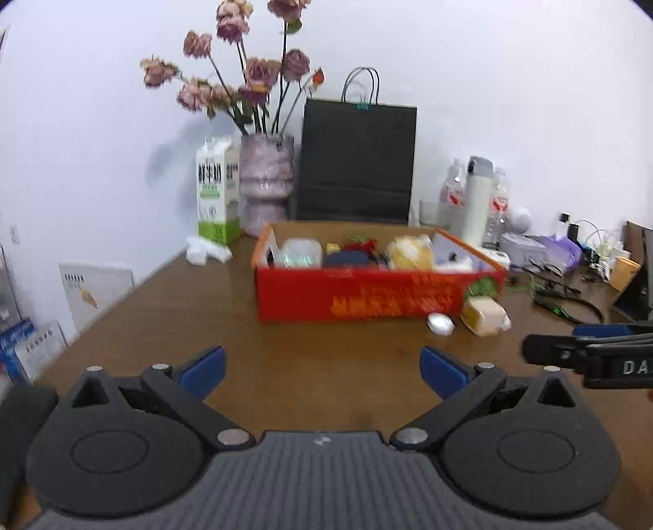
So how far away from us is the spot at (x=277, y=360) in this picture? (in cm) about 28.7 centimetres
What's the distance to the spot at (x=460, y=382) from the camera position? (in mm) about 99 millimetres
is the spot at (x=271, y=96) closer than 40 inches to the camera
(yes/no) yes
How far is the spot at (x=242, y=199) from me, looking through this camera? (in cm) about 68.3 centimetres
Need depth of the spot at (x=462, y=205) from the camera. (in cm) about 66.7 centimetres
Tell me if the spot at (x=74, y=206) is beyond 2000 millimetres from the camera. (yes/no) no
